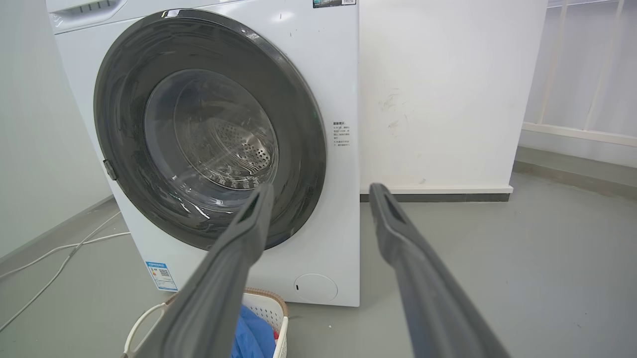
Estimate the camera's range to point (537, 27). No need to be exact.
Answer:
79 cm.
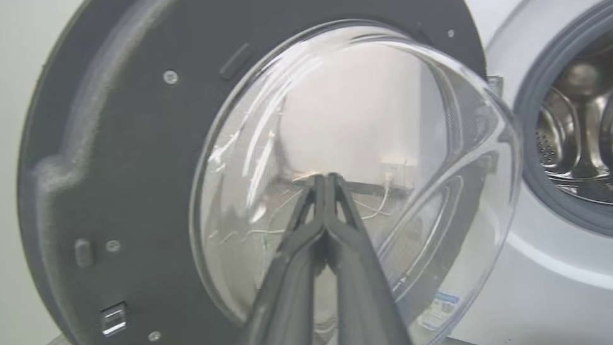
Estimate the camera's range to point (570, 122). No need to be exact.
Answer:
66 cm.
